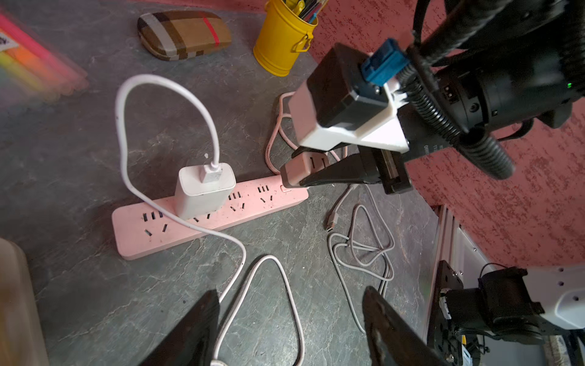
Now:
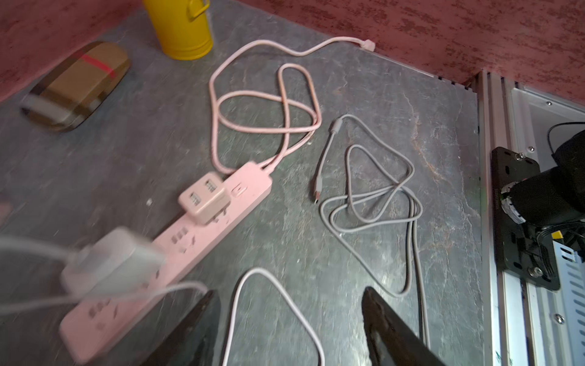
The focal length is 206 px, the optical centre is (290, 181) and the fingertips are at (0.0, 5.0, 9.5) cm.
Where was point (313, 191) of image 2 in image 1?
[328, 221]
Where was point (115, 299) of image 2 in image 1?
[170, 216]
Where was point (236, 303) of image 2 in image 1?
[252, 276]
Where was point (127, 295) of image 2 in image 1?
[182, 218]
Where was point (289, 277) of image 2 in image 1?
[294, 277]
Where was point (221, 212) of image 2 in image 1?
[269, 197]
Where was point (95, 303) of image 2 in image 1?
[149, 210]
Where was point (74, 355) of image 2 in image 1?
[117, 245]
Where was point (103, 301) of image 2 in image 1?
[157, 213]
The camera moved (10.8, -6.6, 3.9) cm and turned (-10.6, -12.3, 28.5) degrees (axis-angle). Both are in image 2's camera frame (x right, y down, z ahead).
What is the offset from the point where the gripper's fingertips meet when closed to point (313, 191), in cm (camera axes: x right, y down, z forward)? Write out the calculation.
Match in image 1: (328, 221)
Lens distortion: small
Corrected for the turn = (328, 221) rotated by (10.6, 12.3, -28.5) degrees = (380, 150)
Parallax in x = 380 − 313 = 67 px
Pixels from centre = 380 − 290 = 90 px
Depth = (focal length × move right − pixels from centre × move ahead) / parallax = (206 × 10.8 − 90 × 3.9) / 67 = (2224.8 − 351) / 67 = 1873.8 / 67 = 28.0 cm
Right of the camera = (x − centre x) × depth / focal length = (313 − 290) × 28.0 / 206 = 3.1 cm
Down from the camera = (y − centre y) × depth / focal length = (191 − 181) × 28.0 / 206 = 1.4 cm
From the fingertips = (right, down, depth) − fingertips = (3.1, 1.4, 28.0) − (0.0, 5.0, 9.5) = (3.1, -3.6, 18.5) cm
Between the fingers? no
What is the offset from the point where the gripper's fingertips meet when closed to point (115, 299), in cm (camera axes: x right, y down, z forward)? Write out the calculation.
Match in image 1: (170, 216)
Lens distortion: small
Corrected for the turn = (170, 216) rotated by (10.6, 12.3, -28.5) degrees = (243, 214)
Parallax in x = 243 − 115 = 128 px
Pixels from centre = 243 − 290 = -47 px
Depth = (focal length × move right − pixels from centre × move ahead) / parallax = (206 × 10.8 − (-47) × 3.9) / 128 = (2224.8 − (-183.3)) / 128 = 2408.1 / 128 = 18.8 cm
Right of the camera ≈ -16.1 cm
Down from the camera ≈ 10.1 cm
From the fingertips = (right, down, depth) − fingertips = (-16.1, 10.1, 18.8) − (0.0, 5.0, 9.5) = (-16.1, 5.1, 9.3) cm
Between the fingers? no
